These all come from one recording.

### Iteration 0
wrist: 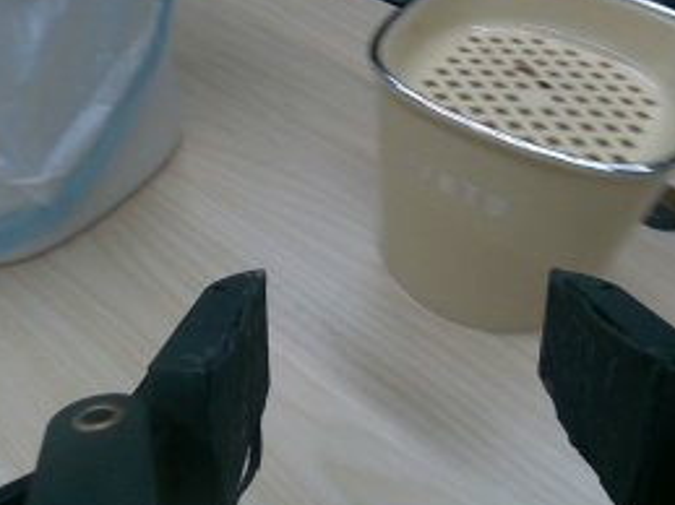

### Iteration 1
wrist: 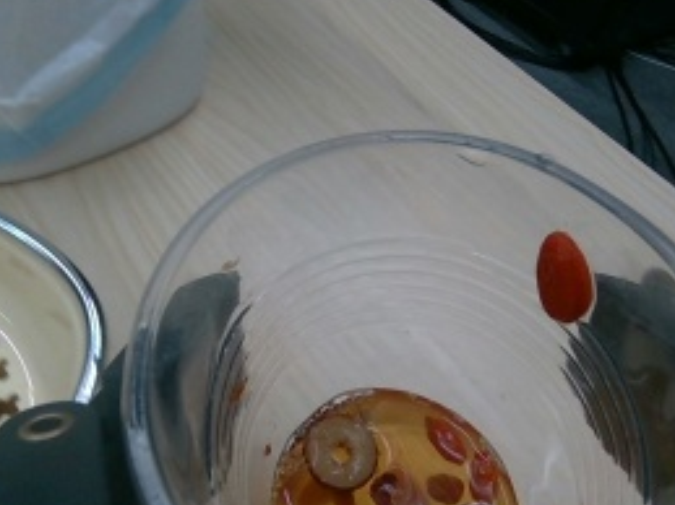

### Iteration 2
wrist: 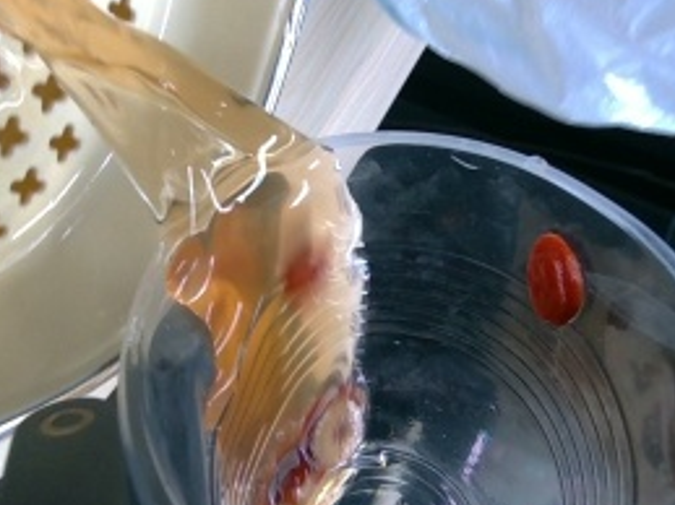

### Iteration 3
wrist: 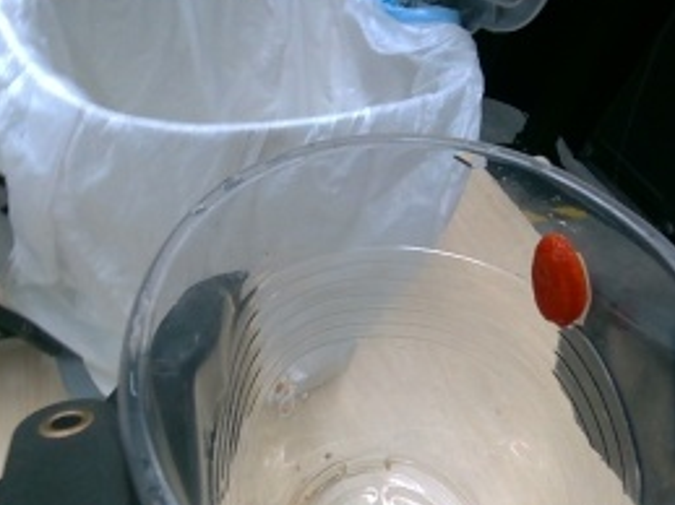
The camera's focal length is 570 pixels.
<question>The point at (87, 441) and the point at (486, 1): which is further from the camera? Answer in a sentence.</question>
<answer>The point at (486, 1), it's more distant.</answer>
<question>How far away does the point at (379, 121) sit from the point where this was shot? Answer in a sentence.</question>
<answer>It's 22.3 centimeters away.</answer>
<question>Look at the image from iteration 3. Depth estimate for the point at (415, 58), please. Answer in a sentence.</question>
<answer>The camera is 28.7 centimeters from the point at (415, 58).</answer>
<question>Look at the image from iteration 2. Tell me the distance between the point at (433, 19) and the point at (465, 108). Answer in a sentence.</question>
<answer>I get 145.0 centimeters.</answer>
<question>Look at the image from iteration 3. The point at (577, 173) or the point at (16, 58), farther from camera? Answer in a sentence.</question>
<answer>I think the point at (577, 173).</answer>
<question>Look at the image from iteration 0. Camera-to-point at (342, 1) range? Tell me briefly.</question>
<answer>53.3 centimeters or so.</answer>
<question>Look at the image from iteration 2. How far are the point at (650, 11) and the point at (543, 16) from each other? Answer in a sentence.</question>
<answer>My estimate is 3.8 centimeters.</answer>
